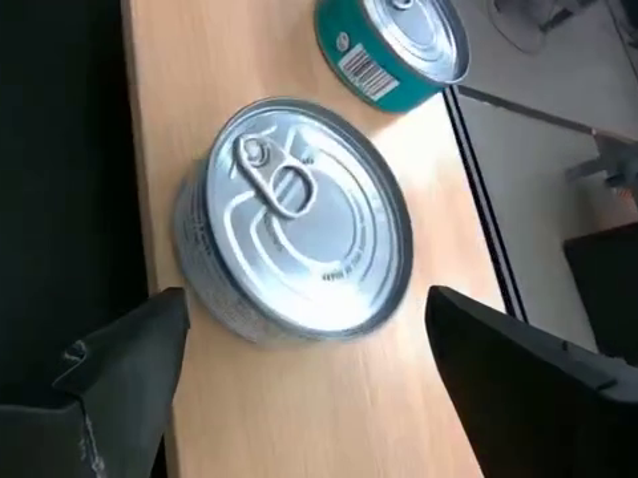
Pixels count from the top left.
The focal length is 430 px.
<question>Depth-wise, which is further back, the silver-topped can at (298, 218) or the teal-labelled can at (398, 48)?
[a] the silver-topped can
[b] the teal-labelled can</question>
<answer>b</answer>
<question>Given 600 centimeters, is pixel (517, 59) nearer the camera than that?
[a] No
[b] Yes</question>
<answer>b</answer>
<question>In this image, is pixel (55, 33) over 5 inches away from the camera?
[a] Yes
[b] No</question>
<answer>a</answer>
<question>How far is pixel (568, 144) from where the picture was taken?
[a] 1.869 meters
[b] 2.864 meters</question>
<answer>b</answer>
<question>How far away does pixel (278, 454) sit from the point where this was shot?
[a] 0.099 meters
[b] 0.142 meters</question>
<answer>b</answer>
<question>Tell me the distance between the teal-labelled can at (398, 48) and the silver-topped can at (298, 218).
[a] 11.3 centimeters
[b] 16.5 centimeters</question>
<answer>a</answer>
